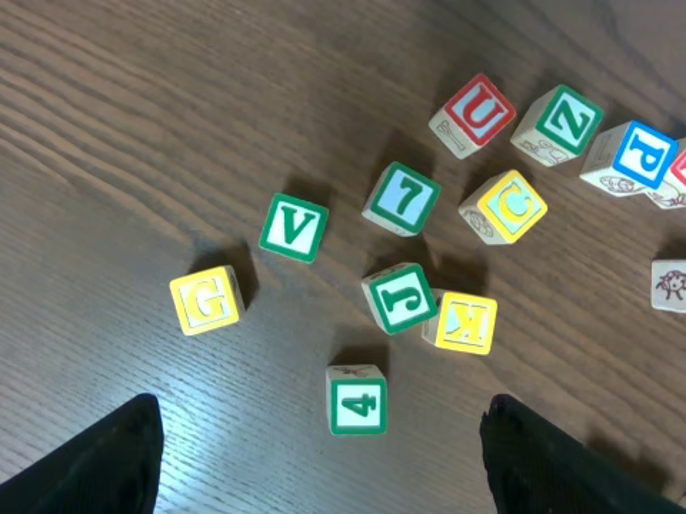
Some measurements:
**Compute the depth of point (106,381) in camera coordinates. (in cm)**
26 cm

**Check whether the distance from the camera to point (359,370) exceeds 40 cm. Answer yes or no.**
no

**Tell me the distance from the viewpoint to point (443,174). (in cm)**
28 cm

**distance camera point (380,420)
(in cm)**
25 cm

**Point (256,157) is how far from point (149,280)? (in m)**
0.09 m

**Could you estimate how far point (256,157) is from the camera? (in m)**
0.27 m

